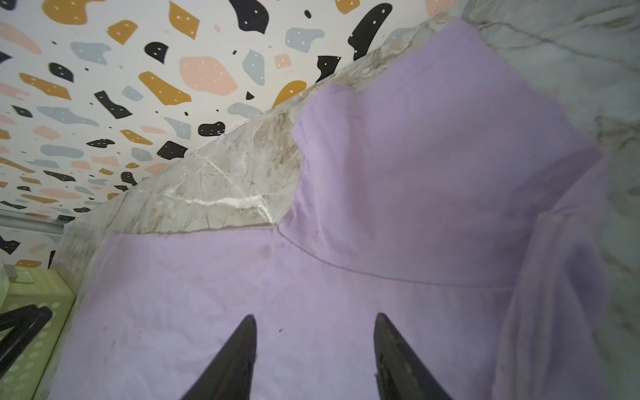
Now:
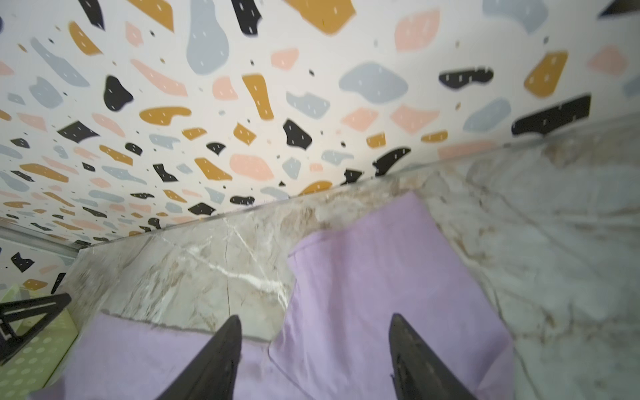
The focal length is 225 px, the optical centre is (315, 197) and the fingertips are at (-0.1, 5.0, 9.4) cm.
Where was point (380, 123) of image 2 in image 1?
out of view
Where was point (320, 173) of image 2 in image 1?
[289, 70]
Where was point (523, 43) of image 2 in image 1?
out of view
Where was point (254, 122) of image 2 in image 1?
out of view
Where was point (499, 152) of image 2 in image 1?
out of view
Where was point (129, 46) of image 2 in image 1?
out of view
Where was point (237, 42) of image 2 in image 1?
out of view
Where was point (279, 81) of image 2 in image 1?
out of view
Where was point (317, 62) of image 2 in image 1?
out of view
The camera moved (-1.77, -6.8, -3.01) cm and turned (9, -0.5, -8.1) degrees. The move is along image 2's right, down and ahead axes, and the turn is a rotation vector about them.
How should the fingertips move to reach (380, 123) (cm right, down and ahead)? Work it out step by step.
Match in image 1: out of view, so can't triangulate
Depth ≈ 23.7 cm
Right of the camera ≈ 6.9 cm
Down from the camera ≈ -7.4 cm
Offset = (right, down, depth) - fingertips = (6.9, -7.4, 23.7) - (-0.1, 5.0, 9.4) = (7.0, -12.4, 14.3) cm
Between the fingers? no
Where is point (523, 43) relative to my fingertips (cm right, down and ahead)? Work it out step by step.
Match in image 1: out of view, so can't triangulate
Depth ≈ 16.9 cm
Right of the camera ≈ 15.7 cm
Down from the camera ≈ -10.9 cm
Offset = (right, down, depth) - fingertips = (15.7, -10.9, 16.9) - (-0.1, 5.0, 9.4) = (15.8, -15.9, 7.5) cm
Between the fingers? no
